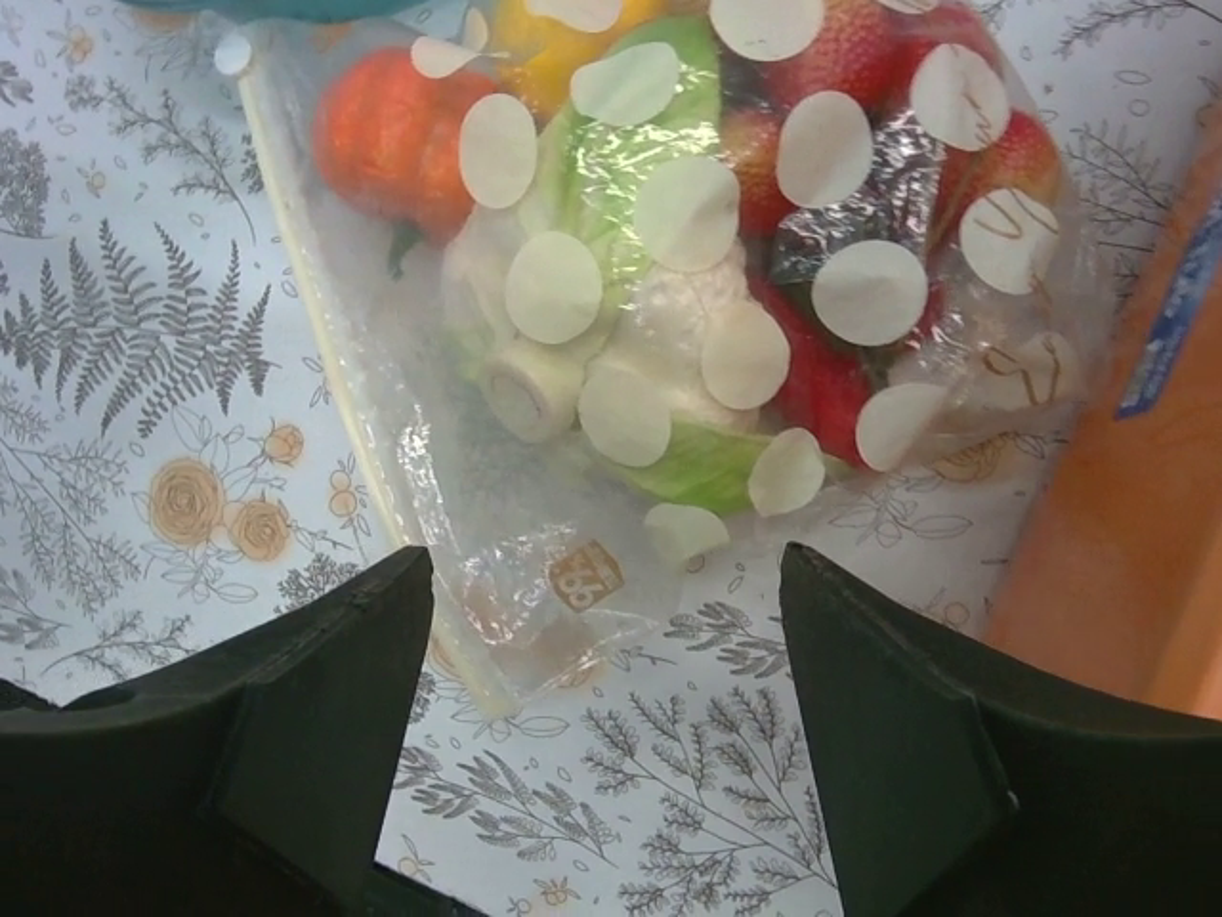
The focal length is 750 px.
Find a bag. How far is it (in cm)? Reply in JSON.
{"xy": [655, 272], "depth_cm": 19.3}
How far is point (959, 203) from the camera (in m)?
0.20
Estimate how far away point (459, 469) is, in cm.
24.8
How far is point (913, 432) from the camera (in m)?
0.21
